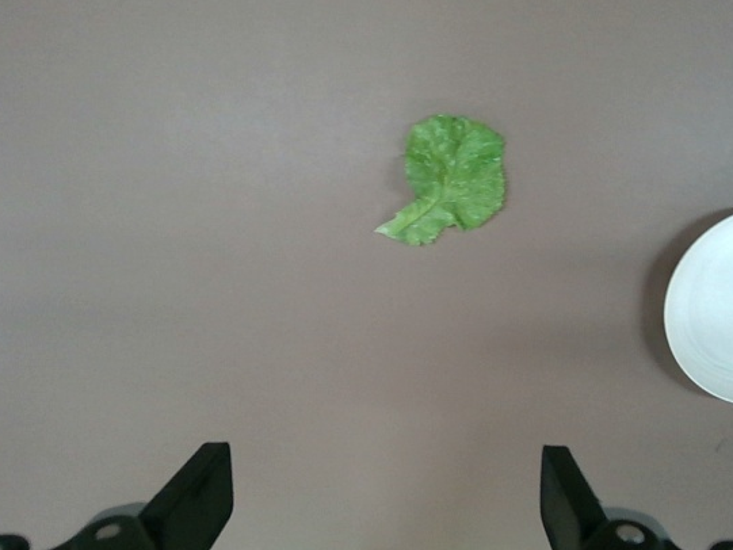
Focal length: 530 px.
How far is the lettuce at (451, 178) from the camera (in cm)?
59.1
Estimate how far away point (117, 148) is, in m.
0.62
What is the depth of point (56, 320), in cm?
66.7
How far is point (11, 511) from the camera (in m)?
0.72
